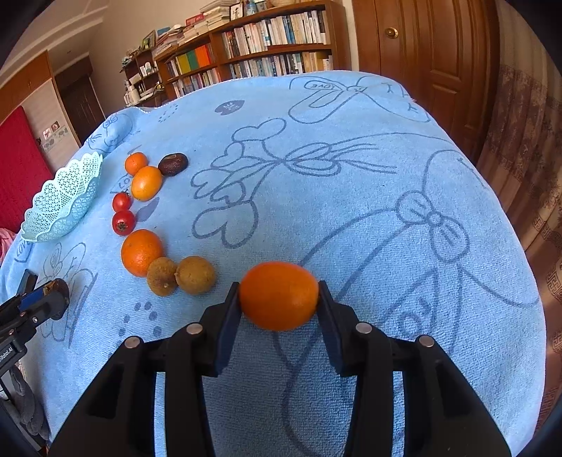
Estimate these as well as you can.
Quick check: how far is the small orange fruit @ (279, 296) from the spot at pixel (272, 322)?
0.6 inches.
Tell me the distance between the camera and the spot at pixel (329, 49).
30.9 inches.
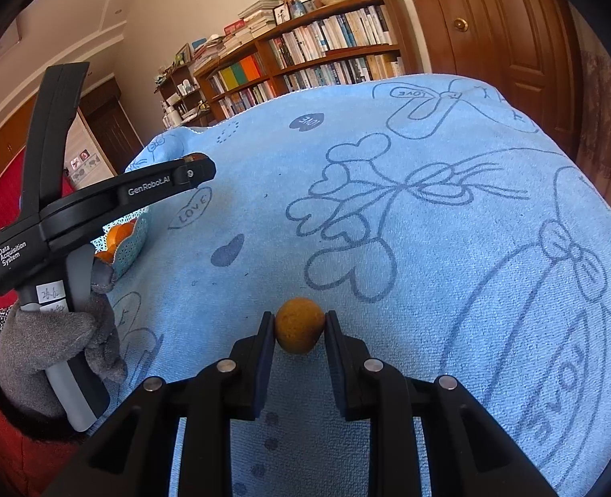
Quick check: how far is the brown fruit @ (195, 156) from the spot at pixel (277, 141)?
7.2 inches.
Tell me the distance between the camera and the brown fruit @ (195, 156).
7.4 inches.
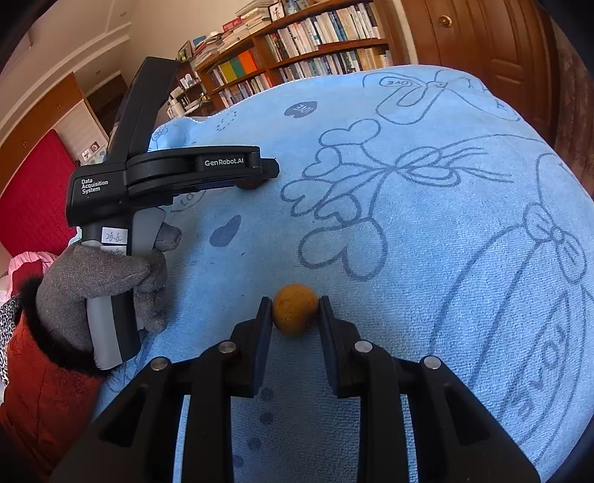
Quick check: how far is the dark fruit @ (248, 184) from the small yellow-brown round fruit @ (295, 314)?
6.2 inches.
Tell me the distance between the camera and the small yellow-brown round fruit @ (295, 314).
4.4 inches.
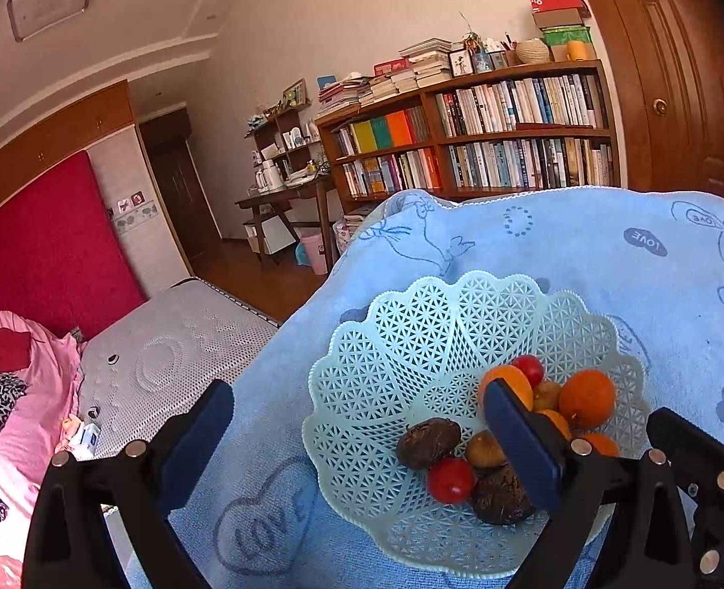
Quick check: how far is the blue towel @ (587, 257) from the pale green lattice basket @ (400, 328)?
10.6 inches.
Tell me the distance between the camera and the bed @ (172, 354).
44.6 inches.
